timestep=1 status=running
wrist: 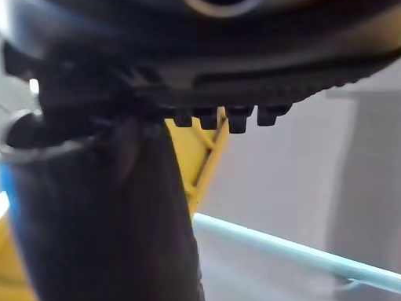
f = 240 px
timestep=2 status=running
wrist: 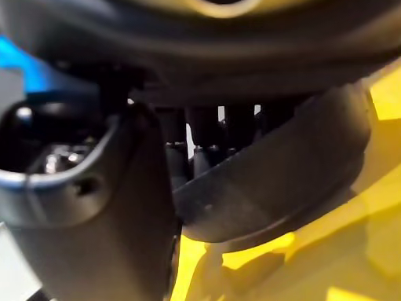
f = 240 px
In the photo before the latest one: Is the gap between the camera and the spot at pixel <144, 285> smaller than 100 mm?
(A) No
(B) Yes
B
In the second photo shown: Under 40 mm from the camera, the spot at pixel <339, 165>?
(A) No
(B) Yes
A
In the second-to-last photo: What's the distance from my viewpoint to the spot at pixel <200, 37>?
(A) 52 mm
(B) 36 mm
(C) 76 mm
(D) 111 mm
A
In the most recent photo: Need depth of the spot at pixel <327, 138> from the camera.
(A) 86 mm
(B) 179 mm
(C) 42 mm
A
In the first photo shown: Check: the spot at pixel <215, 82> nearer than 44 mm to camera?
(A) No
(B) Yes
A
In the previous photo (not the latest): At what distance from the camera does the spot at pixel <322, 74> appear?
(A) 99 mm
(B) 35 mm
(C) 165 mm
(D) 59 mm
D
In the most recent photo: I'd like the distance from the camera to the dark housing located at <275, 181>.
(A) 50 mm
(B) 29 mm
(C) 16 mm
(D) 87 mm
D
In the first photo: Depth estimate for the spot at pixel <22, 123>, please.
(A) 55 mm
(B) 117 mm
A
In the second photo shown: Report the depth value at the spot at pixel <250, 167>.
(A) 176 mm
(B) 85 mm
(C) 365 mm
B
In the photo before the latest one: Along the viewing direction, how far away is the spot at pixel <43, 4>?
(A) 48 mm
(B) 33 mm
A
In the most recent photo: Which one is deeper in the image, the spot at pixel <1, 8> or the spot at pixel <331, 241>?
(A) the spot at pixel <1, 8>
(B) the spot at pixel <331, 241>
B
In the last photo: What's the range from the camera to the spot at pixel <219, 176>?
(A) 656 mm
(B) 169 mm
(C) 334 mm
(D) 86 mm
D
